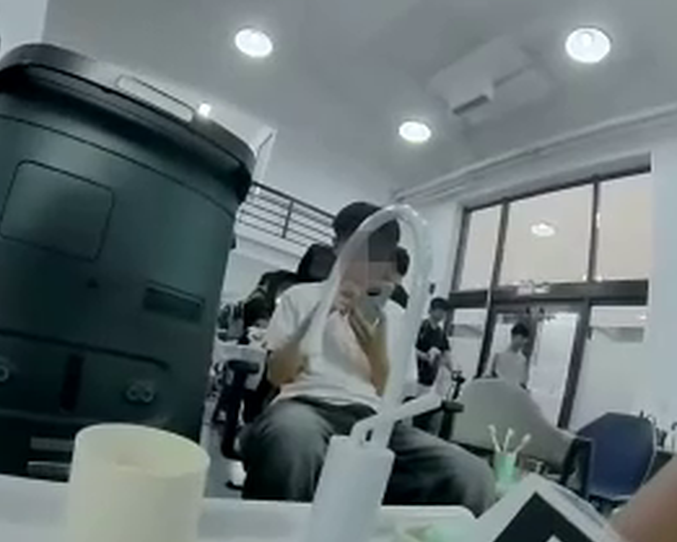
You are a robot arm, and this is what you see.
Check whether the distance from the camera to the cream cup at pixel x=133, y=512 is below 0.09 metres.
nope

What is the direct line distance between the point at x=276, y=151 and the cream cup at pixel x=133, y=512?
6.73 metres

Could you work out the distance between the point at x=566, y=273 and the point at x=460, y=232?
2.18 metres

The point at x=592, y=325: more than 3 metres from the lens or not?
yep

Is the point at x=460, y=232 nearer to the point the photo was taken from than the point at x=496, y=398?
nope

How far into the scene is the point at x=276, y=151, counting from the camera?
6.50 metres

